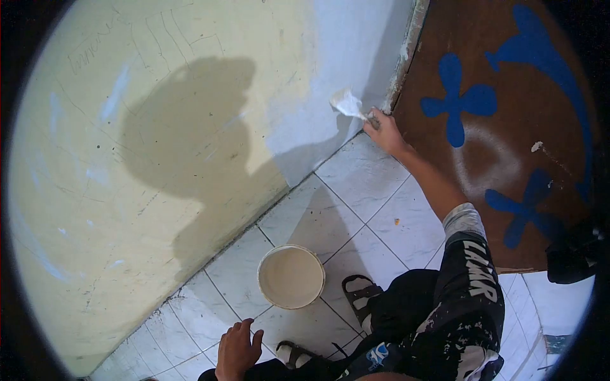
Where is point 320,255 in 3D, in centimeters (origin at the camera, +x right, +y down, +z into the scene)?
(4.0, 23.7, 67.9)

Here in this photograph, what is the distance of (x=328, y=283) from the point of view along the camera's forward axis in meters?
0.647

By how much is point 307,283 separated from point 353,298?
0.166 metres

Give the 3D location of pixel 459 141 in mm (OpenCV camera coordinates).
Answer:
(490, -155, 482)

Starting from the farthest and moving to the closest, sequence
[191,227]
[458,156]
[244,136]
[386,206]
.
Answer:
[386,206] > [458,156] > [191,227] > [244,136]

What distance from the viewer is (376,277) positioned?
613mm

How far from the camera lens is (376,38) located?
14.92 inches

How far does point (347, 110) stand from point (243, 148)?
28.6 cm

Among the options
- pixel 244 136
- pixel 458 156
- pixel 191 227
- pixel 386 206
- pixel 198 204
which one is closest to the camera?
pixel 244 136

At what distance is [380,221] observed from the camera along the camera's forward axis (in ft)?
2.251

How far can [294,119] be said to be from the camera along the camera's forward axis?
0.442m

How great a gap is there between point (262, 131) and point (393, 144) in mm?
307

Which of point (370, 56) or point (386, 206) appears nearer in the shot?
point (370, 56)

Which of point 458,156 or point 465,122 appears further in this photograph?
point 458,156

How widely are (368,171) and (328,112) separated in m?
0.332

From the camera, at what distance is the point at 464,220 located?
26.3 centimetres

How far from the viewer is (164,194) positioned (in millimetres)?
298

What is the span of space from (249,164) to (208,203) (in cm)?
14.0

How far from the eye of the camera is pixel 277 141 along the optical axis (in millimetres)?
456

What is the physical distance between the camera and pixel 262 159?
1.514ft

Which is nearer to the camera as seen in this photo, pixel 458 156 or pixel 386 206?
pixel 458 156

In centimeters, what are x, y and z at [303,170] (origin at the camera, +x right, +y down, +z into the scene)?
(-2.1, -7.0, 71.5)

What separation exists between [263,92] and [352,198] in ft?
1.724
